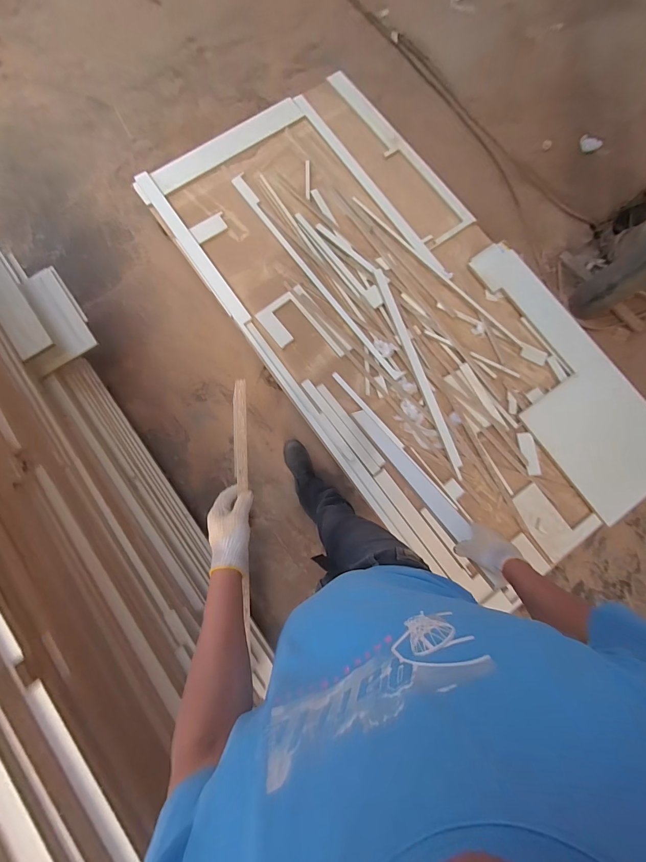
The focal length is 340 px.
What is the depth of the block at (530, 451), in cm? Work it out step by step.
Opposite edges: (523, 431), (536, 476)
Real size ≈ 19.4 cm
Size in pixels = sqrt((536 - 523)^2 + (476 - 431)^2) = 47 px
Depth = focal length * real size / size in pixels = 340 * 19.4 / 47 = 140.3 cm
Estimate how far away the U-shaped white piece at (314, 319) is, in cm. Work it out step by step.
Opposite edges: (288, 291), (342, 356)
Real size ≈ 37.1 cm
Size in pixels = sqrt((342 - 288)^2 + (356 - 291)^2) = 85 px
Depth = focal length * real size / size in pixels = 340 * 37.1 / 85 = 148.4 cm
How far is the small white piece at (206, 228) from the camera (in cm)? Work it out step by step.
Opposite edges: (194, 237), (224, 220)
Real size ≈ 15.9 cm
Size in pixels = sqrt((224 - 194)^2 + (237 - 220)^2) = 34 px
Depth = focal length * real size / size in pixels = 340 * 15.9 / 34 = 159.0 cm
